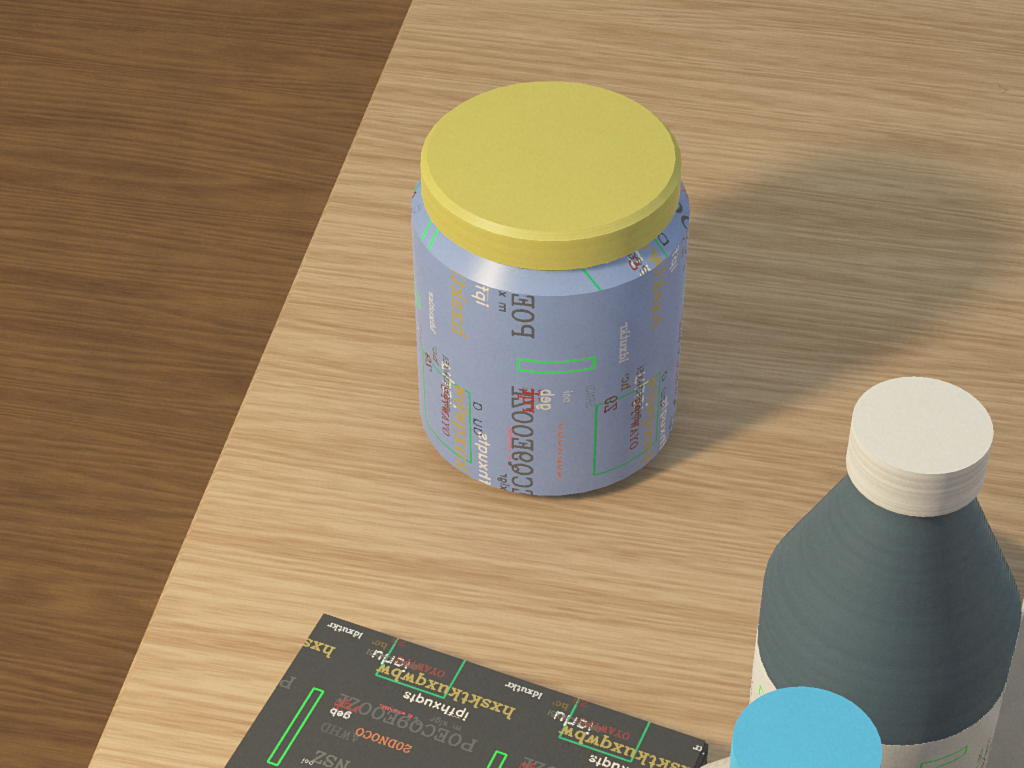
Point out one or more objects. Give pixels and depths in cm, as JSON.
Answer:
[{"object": "bottle", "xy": [900, 582], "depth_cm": 46.6}]

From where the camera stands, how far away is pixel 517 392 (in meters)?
0.66

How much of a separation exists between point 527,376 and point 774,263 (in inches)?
6.43

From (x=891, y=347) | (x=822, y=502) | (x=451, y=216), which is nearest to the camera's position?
(x=822, y=502)

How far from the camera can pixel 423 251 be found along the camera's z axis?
648 millimetres

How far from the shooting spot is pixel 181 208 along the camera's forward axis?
2.04 metres

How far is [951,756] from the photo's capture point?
49.4 centimetres

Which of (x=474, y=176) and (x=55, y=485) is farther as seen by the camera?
(x=55, y=485)

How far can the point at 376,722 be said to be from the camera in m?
0.60

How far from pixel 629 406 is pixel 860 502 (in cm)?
20.7

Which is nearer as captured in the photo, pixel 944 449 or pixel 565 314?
pixel 944 449

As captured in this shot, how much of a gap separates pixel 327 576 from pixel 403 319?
123 mm

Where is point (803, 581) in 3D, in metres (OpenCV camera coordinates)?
(0.066, 0.045, 0.481)

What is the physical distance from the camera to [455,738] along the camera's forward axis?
1.960 ft

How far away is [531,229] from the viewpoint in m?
0.62

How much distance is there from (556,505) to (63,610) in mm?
1057

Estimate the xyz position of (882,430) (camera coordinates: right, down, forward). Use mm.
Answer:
(79, 10, 456)

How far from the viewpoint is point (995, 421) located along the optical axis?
71.9 cm
